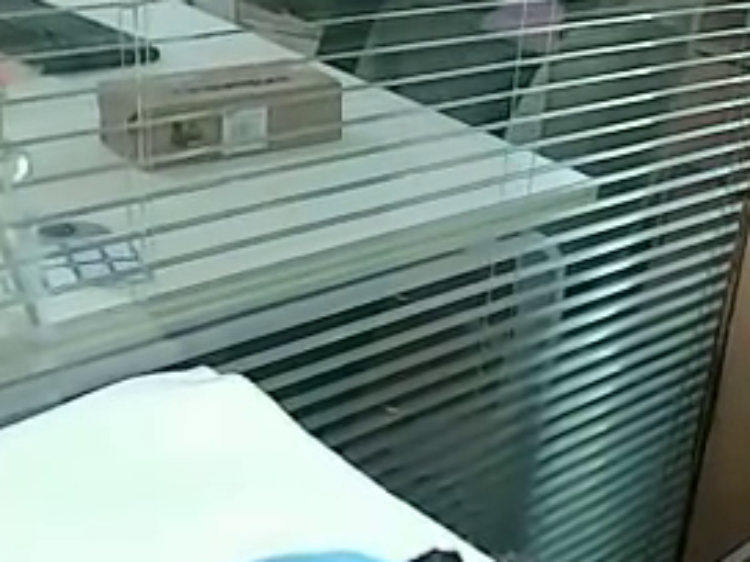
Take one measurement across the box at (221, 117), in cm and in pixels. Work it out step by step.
Actual span ≈ 5.5 cm
Edges: (216, 67), (226, 157)
Apparent span = √((226 - 216)² + (157 - 67)²) = 91 px
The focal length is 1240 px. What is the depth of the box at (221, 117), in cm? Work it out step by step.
Depth = focal length · actual span / apparent span = 1240 · 5.5 / 91 = 74.9 cm
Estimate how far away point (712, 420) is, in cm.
128.7
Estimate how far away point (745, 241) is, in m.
1.197
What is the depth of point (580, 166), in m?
1.031
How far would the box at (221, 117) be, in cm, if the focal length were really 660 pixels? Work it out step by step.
Depth = focal length · actual span / apparent span = 660 · 5.5 / 91 = 39.9 cm
